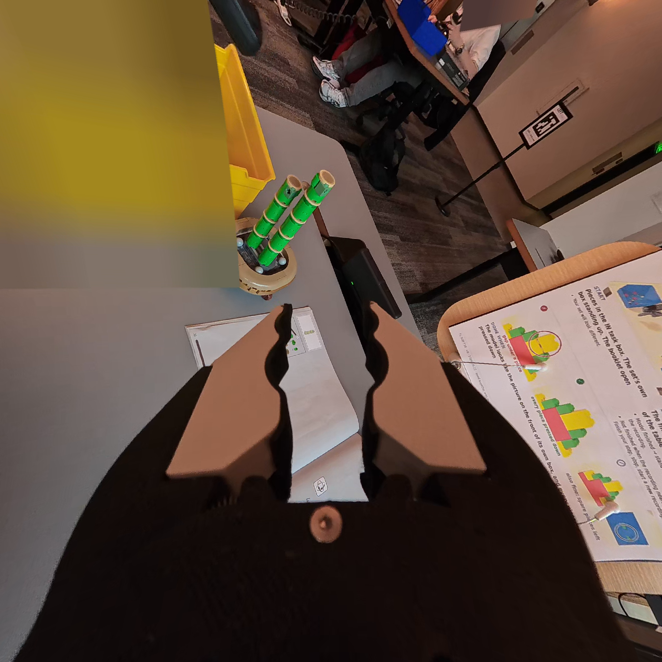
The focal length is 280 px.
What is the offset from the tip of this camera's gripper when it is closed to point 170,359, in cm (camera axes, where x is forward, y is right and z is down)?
(13.2, -16.4, 4.2)

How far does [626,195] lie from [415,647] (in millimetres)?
4645

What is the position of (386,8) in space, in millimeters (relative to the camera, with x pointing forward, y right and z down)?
(1731, 345, -2008)

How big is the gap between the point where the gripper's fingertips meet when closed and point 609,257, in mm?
333

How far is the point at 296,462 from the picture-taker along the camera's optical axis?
322mm

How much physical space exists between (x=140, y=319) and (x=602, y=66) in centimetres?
769.9

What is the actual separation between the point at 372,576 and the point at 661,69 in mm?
7500

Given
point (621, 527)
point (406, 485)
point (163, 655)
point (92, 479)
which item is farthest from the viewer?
point (621, 527)

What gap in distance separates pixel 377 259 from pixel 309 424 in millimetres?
376

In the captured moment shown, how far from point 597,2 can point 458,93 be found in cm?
579.6

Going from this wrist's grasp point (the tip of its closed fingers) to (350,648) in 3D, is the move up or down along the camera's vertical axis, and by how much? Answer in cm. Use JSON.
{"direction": "down", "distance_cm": 5.6}

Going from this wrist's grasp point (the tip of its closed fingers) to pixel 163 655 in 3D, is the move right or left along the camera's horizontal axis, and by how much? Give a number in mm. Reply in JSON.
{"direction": "left", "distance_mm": 21}

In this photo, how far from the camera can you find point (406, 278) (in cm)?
202.9

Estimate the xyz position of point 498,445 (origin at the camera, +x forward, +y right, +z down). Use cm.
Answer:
(6.8, 4.1, 2.8)

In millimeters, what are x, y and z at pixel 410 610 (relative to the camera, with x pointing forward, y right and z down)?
(41, 12, 41)

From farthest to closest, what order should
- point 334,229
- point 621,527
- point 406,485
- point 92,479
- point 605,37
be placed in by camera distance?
1. point 605,37
2. point 334,229
3. point 621,527
4. point 92,479
5. point 406,485

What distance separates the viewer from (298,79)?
6.821ft

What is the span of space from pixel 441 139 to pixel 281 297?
284.9 cm

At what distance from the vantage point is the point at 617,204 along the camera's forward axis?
121.63 inches

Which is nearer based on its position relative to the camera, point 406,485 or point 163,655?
point 163,655

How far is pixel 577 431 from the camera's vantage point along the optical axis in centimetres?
30.3

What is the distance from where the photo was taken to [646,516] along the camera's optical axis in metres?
0.275

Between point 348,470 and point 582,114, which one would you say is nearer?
point 348,470

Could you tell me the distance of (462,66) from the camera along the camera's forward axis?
6.193 ft

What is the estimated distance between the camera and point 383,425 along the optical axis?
0.239 ft

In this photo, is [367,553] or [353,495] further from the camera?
[353,495]

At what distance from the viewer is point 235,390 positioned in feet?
0.275
